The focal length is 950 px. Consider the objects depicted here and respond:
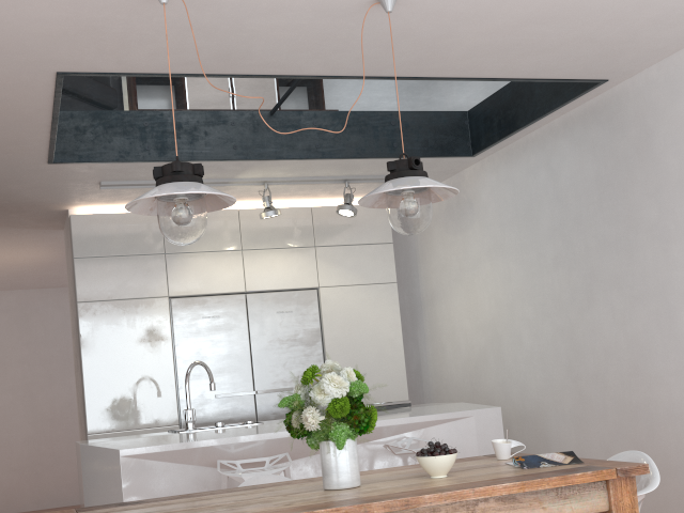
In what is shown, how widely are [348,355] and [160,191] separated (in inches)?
166

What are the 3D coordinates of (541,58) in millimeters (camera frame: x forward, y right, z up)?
(4481, 928, 920)

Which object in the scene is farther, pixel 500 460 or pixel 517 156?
pixel 517 156

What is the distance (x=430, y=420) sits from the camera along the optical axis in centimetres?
520

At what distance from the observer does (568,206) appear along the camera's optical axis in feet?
18.1

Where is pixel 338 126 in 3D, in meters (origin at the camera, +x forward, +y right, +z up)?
(6.05, -0.02, 0.82)

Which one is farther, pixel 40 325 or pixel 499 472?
pixel 40 325

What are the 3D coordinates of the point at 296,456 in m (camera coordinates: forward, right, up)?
(5.00, -0.24, -1.07)

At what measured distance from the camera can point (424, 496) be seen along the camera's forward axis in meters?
2.81

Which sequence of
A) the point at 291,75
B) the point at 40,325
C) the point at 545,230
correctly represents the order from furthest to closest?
the point at 40,325 > the point at 545,230 > the point at 291,75

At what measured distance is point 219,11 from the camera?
11.7ft

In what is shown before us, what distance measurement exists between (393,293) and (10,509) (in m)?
5.74

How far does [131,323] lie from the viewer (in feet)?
21.8

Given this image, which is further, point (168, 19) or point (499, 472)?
point (168, 19)

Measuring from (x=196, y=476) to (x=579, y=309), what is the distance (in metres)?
2.36

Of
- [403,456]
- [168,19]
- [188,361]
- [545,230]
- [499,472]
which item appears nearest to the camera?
[499,472]

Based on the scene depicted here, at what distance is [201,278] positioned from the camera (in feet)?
22.5

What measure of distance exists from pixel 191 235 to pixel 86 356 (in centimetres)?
367

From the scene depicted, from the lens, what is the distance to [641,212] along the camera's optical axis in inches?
192

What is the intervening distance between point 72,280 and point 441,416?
310 centimetres

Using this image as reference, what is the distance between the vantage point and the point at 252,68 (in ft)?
13.9

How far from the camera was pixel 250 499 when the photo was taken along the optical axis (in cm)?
314

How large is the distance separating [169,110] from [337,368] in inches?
115
